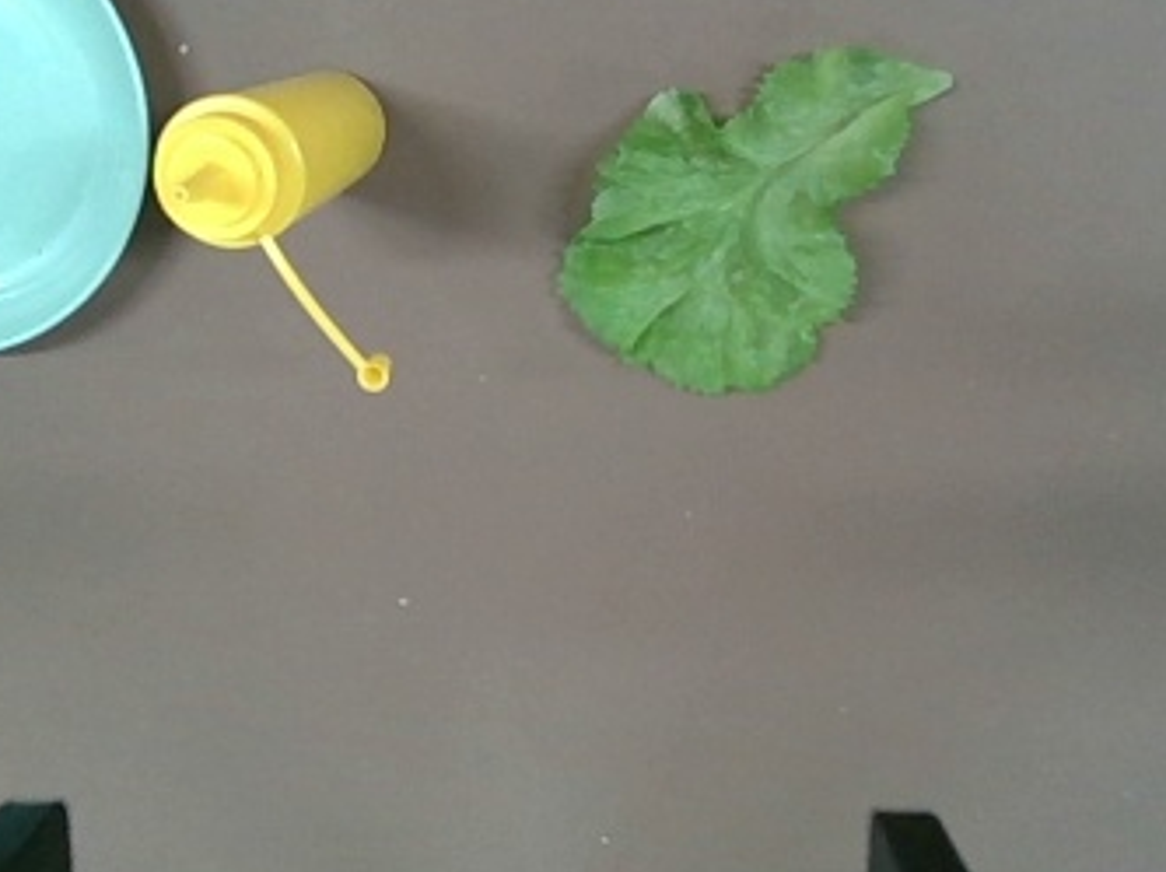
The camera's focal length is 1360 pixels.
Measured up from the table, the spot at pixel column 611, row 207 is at 0.03 metres.
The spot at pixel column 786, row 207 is 0.02 metres above the table.
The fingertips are 0.41 metres off the table.
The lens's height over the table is 0.55 metres.
